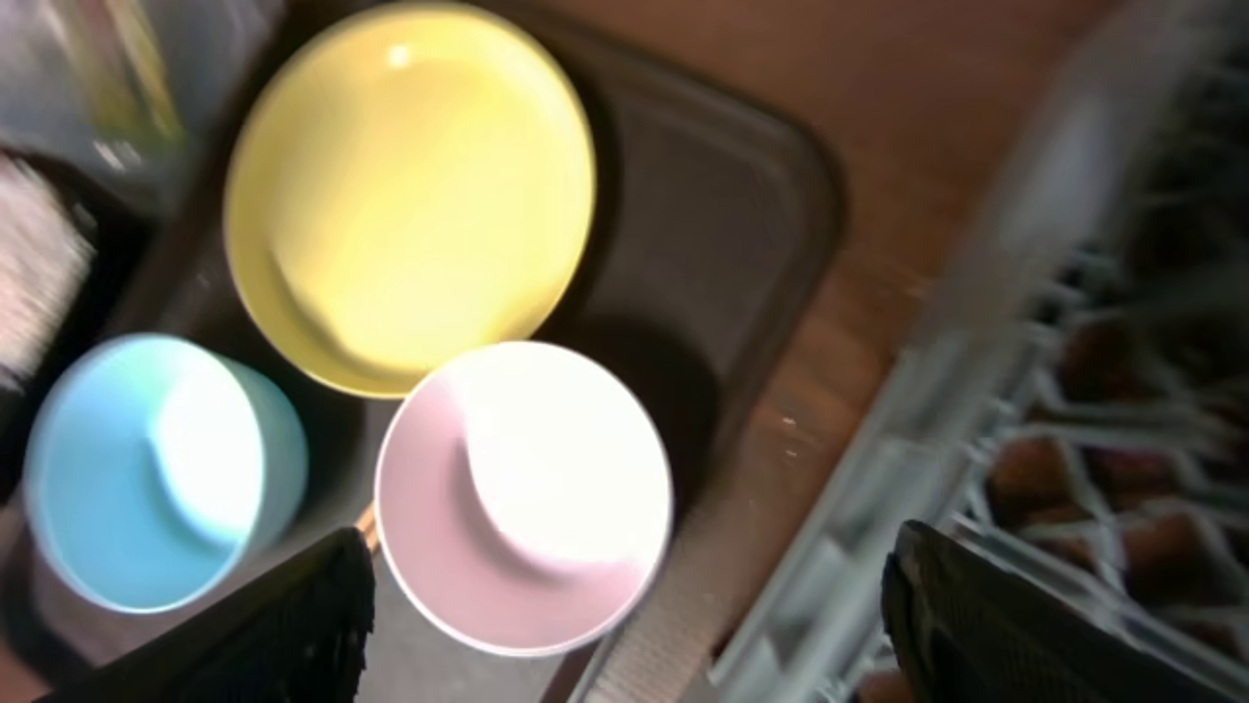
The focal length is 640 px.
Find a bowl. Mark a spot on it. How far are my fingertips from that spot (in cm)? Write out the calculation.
Where the fingertips would meet: pixel (617, 581), depth ≈ 9.5 cm
Bowl: pixel (522, 491), depth ≈ 29.0 cm
Forward = object depth − fingertip depth = 29.0 − 9.5 = 19.5 cm
Right of the fingertips ≈ -4.4 cm
Down from the fingertips ≈ 3.0 cm
Straight-line distance = √(forward² + right² + down²) = √(19.5² + (-4.4)² + 3.0²) = 20.2 cm
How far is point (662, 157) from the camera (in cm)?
29.4
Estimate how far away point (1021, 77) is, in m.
0.270
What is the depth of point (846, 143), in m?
0.280
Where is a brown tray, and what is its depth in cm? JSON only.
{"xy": [717, 215], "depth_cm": 28.7}
